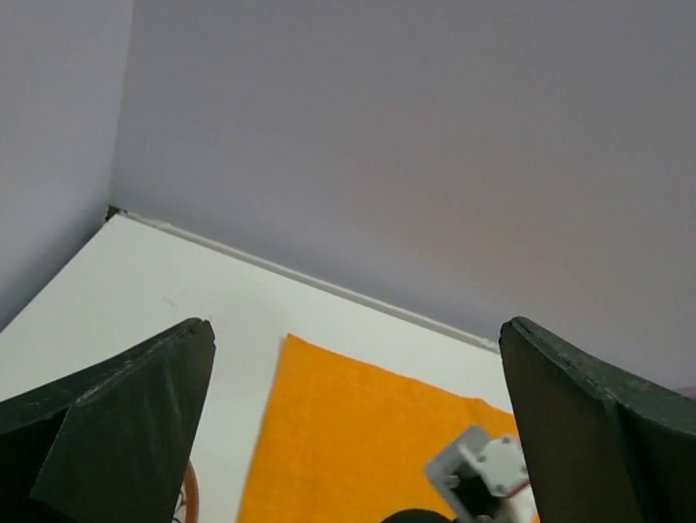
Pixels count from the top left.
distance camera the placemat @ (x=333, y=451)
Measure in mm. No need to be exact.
569
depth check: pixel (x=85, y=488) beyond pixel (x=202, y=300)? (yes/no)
No.
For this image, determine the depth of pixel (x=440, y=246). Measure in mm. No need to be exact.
770
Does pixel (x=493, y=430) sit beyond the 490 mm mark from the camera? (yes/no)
Yes.
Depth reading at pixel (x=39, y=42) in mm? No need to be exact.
483
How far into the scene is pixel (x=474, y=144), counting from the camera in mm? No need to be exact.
676
